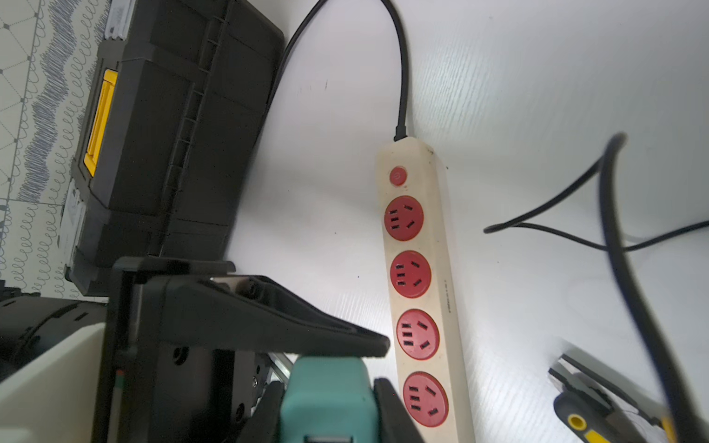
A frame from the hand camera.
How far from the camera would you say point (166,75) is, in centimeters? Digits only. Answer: 34.4
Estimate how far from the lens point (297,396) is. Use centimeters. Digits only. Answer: 7.8
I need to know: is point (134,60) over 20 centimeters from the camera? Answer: Yes.
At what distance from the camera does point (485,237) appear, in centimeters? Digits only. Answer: 26.7
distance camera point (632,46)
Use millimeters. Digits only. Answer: 224
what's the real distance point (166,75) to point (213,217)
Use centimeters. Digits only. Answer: 18.6
